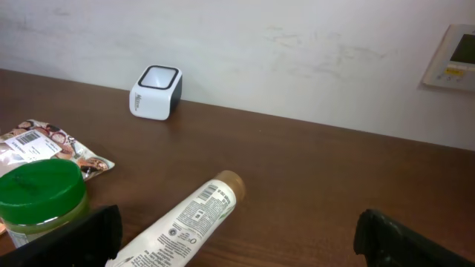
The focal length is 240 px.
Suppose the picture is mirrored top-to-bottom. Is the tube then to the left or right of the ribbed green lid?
Right
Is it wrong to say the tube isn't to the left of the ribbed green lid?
No
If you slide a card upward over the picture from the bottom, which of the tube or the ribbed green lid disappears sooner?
The tube
